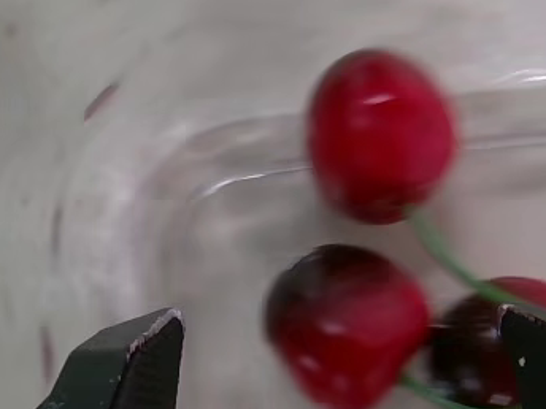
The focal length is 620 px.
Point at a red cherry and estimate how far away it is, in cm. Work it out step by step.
Position in the image: (380, 121)
Edges: (335, 205), (418, 66)
Apparent size = sqrt((418 - 335)^2 + (205 - 66)^2) = 162 px
True size ≈ 3.1 cm
Distance from the camera = focal length * true size / apparent size = 620 * 3.1 / 162 = 11.9 cm
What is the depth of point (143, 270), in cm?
13.5
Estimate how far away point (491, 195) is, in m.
0.132
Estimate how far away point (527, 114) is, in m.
0.134
